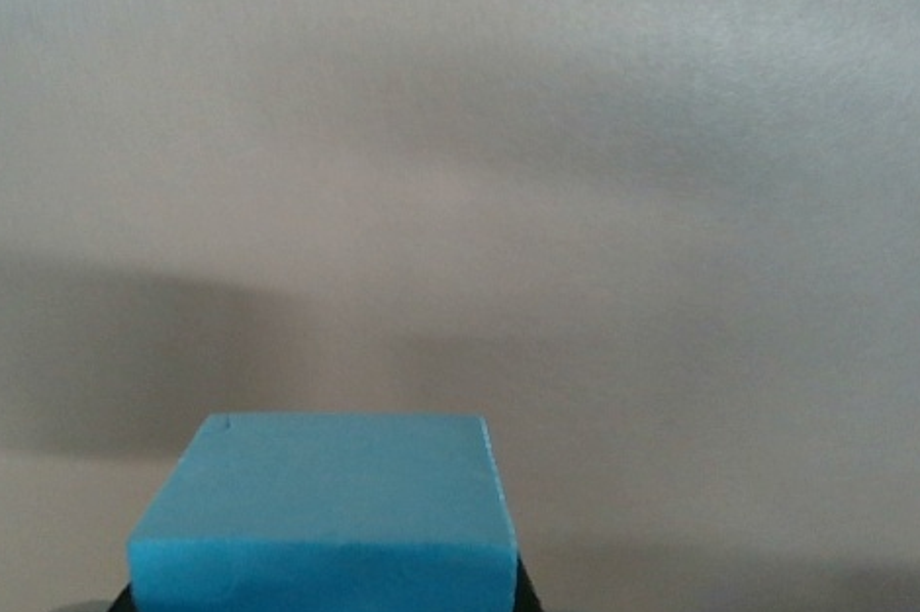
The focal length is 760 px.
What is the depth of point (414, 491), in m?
0.131
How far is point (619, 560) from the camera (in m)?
0.295
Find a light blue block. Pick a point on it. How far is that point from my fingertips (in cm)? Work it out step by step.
Where the fingertips would meet: at (340, 588), depth: about 16.4 cm
Light blue block: at (323, 558), depth: about 11.4 cm
Ahead = object depth - fingertip depth = 11.4 - 16.4 = -5.0 cm
Right of the fingertips: about 0.1 cm
Down from the fingertips: about -2.4 cm
Total distance = sqrt(ahead^2 + right^2 + down^2) = sqrt((-5.0)^2 + 0.1^2 + (-2.4)^2) = 5.5 cm
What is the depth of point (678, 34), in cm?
22.6
